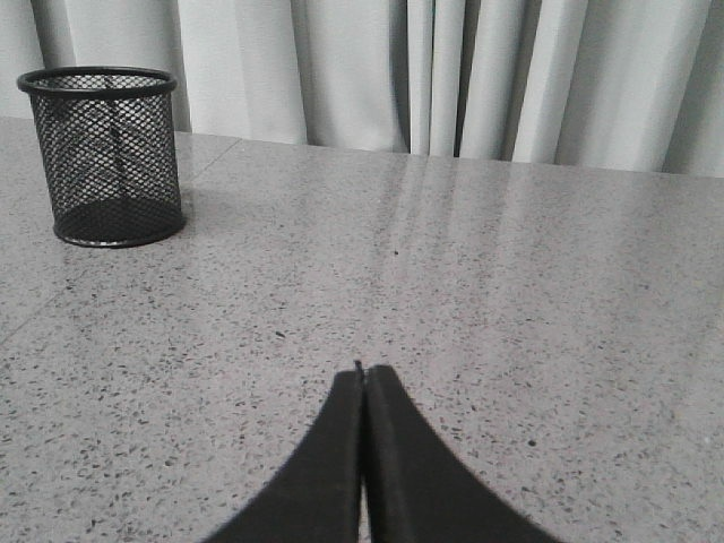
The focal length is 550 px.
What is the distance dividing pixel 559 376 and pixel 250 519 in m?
0.222

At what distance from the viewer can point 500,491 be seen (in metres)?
0.198

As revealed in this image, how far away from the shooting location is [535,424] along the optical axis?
230 millimetres

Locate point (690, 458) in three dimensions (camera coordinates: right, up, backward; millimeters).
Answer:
(126, -77, -218)

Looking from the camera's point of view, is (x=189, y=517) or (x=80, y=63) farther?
(x=80, y=63)

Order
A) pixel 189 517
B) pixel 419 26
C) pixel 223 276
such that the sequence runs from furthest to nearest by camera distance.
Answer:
pixel 419 26 → pixel 223 276 → pixel 189 517

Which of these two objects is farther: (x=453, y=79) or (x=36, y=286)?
(x=453, y=79)

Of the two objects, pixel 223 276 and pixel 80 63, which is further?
pixel 80 63

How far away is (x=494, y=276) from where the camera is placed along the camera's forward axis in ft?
1.145

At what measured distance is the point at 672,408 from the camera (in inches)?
9.59

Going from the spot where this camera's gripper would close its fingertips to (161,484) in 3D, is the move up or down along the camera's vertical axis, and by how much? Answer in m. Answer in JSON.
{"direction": "down", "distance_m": 0.045}

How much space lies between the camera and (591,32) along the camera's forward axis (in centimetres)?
57.2

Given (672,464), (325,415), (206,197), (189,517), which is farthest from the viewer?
(206,197)

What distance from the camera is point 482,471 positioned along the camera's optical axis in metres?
0.206

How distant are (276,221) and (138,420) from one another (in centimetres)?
21.1

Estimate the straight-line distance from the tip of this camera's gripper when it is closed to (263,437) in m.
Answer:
0.111

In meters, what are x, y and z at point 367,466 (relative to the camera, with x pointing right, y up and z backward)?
(0.000, -0.033, -0.089)

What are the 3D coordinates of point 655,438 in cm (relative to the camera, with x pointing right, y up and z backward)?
(11.7, -7.3, -22.7)

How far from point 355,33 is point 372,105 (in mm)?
77

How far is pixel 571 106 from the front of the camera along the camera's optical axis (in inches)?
23.88

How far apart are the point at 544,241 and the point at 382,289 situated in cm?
14.7

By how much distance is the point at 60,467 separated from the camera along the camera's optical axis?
0.195 metres

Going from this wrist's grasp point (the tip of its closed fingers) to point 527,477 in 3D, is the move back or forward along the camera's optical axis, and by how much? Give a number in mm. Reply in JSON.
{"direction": "forward", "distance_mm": 87}

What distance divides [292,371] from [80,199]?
18.7 cm

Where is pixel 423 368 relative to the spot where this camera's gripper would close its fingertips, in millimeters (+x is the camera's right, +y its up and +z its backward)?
(26, -19, -142)

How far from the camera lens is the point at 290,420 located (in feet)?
0.732

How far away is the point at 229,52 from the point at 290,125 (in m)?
0.095
